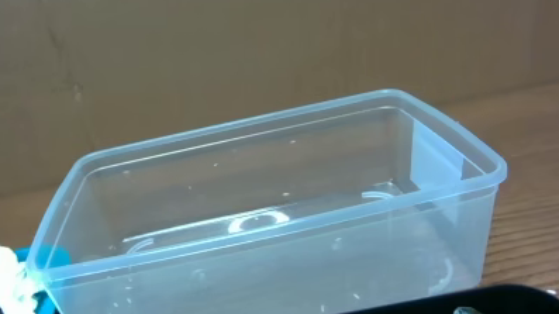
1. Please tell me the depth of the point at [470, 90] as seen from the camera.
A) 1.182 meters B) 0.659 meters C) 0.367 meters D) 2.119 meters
B)
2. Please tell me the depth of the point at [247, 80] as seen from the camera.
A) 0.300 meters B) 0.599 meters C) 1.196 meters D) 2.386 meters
B)
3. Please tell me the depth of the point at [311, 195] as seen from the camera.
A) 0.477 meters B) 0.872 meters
A)
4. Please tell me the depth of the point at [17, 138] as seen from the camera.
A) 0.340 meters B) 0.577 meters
B)
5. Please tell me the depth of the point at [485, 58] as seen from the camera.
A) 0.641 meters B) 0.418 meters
A)
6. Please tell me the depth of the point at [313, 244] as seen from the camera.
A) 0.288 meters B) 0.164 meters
A)
